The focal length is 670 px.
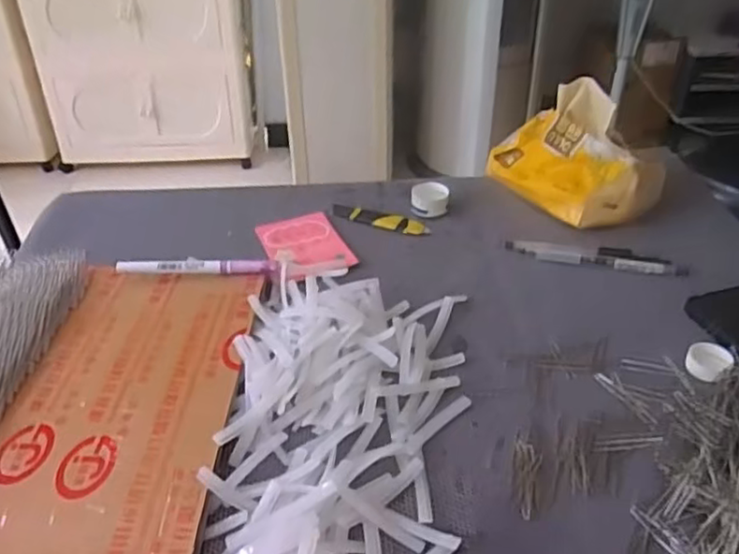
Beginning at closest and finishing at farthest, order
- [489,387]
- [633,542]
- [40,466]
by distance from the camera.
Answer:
[633,542], [40,466], [489,387]

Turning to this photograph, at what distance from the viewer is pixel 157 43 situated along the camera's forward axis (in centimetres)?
218.3

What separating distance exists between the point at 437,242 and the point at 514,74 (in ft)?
5.13

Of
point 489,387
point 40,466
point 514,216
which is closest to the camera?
point 40,466

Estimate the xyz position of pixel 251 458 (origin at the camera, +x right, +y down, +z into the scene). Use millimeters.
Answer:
(-74, 113, 417)

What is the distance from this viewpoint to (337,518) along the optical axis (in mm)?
380

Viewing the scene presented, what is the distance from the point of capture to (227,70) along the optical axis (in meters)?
2.24

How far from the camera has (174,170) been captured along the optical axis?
245.8 centimetres

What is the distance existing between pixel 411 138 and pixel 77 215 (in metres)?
1.83

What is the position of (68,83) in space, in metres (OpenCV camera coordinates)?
(-1.024, -0.658, 2.279)

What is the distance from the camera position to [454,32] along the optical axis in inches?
81.04

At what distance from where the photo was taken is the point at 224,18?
2.18m

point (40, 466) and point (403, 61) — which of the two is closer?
point (40, 466)

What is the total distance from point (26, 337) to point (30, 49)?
206.6 cm

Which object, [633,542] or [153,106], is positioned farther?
[153,106]

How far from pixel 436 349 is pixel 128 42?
204.3 centimetres

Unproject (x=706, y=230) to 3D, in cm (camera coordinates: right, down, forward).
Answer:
(31.7, -4.4, 63.0)

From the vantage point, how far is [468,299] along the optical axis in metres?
0.56

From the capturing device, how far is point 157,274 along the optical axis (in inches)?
22.48

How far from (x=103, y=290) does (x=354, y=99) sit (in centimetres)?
145.4

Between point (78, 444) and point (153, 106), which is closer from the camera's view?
point (78, 444)

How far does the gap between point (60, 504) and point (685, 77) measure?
95.27 inches

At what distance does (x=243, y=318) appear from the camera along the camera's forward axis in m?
0.52
